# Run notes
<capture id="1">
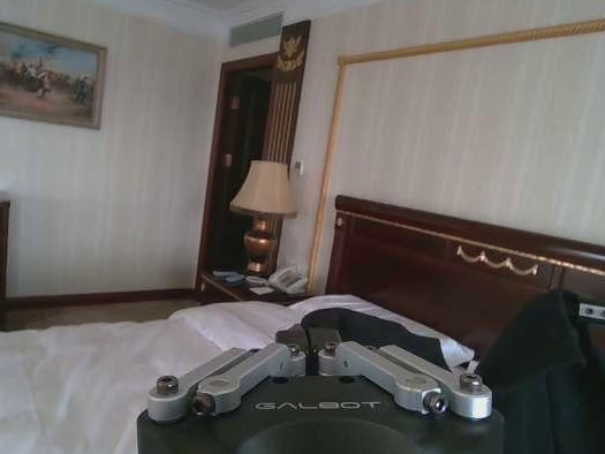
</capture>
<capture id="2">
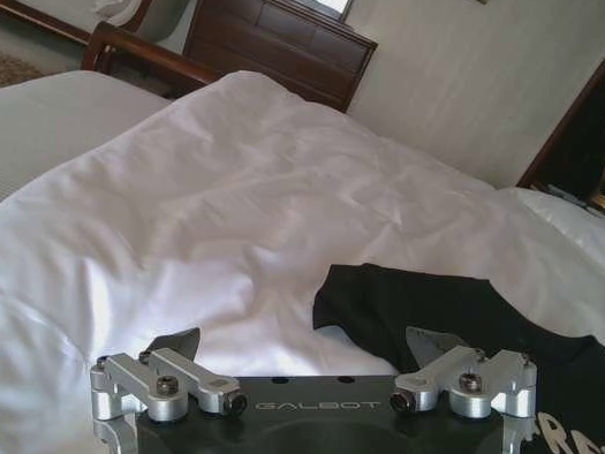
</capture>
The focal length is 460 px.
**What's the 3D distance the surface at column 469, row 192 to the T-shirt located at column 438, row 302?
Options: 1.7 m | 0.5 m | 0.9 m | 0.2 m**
0.9 m

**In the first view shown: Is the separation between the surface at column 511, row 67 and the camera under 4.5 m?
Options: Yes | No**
Yes

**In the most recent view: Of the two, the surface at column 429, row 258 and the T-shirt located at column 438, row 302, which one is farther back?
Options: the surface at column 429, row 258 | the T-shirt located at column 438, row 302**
the surface at column 429, row 258

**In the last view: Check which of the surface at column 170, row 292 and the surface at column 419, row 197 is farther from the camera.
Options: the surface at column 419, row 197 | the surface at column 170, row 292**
the surface at column 419, row 197

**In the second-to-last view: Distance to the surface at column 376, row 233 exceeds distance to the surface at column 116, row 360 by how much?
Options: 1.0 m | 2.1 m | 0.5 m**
1.0 m

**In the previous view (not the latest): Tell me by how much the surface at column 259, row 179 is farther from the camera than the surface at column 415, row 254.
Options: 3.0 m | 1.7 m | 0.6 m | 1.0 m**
0.6 m

